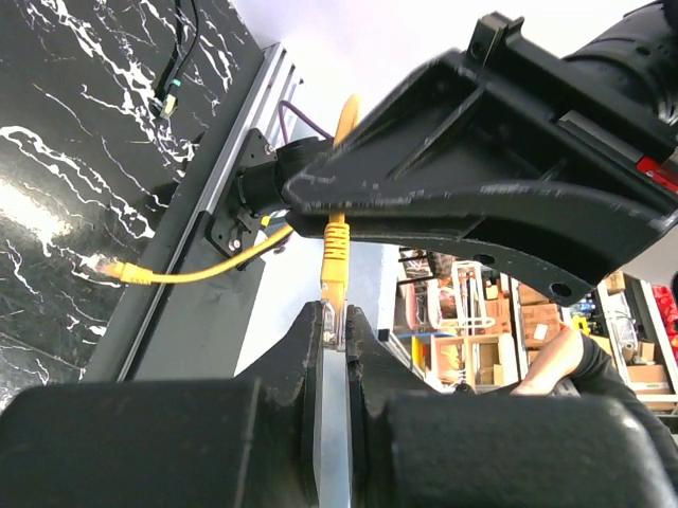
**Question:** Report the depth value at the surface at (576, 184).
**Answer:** Approximately 145 mm

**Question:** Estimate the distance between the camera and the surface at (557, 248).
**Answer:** Approximately 158 mm

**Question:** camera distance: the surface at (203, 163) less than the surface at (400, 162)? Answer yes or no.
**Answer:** No

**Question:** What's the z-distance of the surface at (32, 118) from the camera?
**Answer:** Approximately 321 mm

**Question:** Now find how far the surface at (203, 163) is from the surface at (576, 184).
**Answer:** Approximately 432 mm

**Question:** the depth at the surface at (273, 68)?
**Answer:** Approximately 666 mm

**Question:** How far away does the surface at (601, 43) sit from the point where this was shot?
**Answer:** Approximately 182 mm

